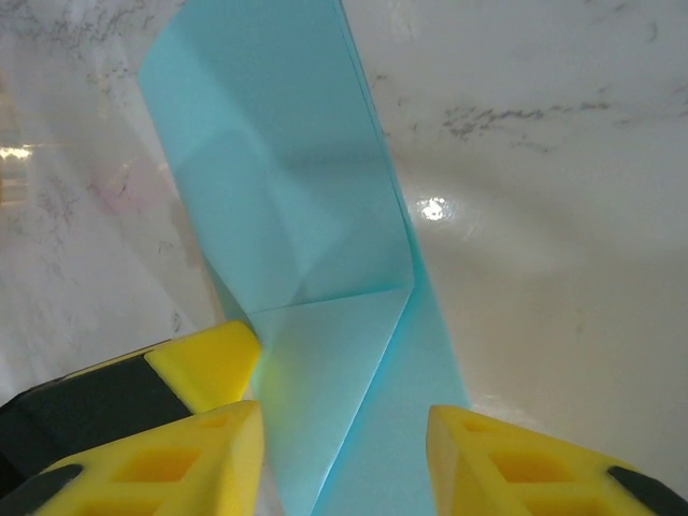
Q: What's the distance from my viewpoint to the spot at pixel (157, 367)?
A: about 12.5 cm
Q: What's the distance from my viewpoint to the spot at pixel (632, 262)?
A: about 7.4 cm
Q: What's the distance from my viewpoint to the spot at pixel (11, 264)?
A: about 44.7 cm
